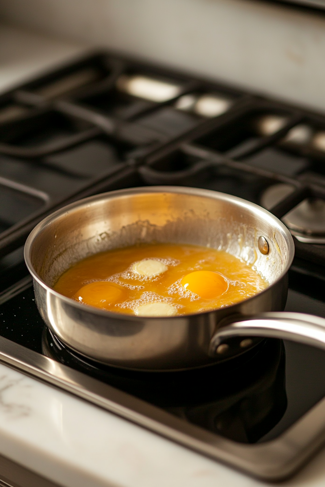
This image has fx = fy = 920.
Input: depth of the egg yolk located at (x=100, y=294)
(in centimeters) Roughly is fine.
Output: 59
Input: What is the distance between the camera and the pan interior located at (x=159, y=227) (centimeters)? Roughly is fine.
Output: 66
